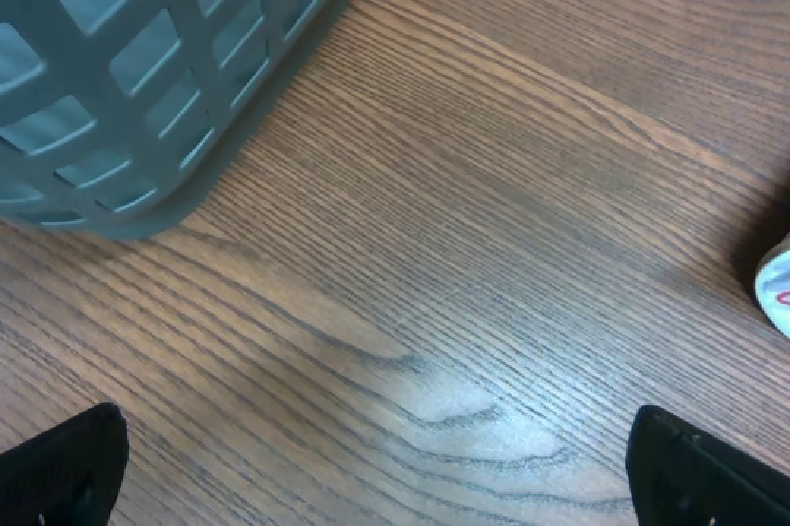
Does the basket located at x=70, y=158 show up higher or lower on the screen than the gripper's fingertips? higher
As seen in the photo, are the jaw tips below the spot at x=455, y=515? no
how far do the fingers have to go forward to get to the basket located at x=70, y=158 about 2.2 inches
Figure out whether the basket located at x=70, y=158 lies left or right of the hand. left
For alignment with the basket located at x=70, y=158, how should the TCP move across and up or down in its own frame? left 3.2 inches / up 1.7 inches
